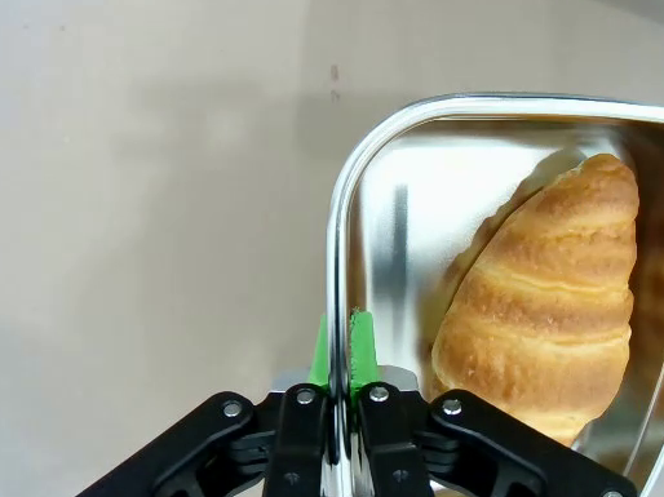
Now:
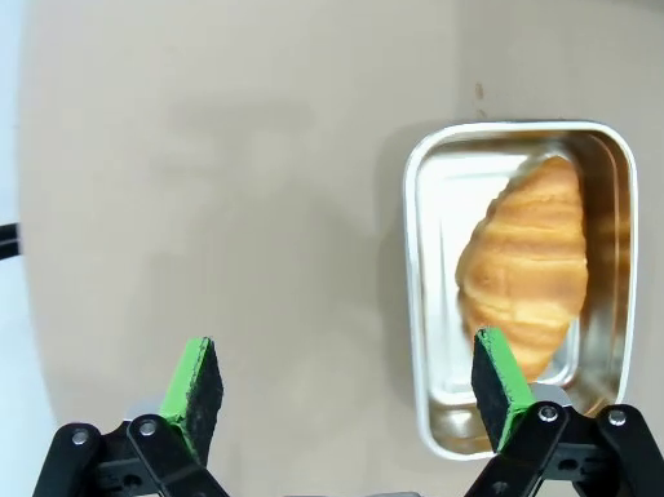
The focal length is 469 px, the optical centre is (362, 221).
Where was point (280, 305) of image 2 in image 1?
[137, 281]
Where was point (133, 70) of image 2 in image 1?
[25, 59]
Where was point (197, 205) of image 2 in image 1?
[68, 185]
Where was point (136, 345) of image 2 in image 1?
[18, 312]
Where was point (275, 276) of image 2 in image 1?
[133, 254]
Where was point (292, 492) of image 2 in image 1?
hidden
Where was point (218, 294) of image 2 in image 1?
[85, 269]
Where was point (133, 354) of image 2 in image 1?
[16, 321]
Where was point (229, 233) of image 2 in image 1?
[94, 211]
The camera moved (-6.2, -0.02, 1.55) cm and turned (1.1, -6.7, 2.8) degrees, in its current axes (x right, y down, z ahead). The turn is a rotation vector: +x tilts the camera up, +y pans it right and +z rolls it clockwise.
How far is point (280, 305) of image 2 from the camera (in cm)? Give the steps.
In image 1: (137, 281)
Lens distortion: too large to triangulate
Depth ≈ 28.6 cm
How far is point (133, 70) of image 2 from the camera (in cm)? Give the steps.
In image 1: (25, 59)
Lens distortion: too large to triangulate
Depth ≈ 26.6 cm
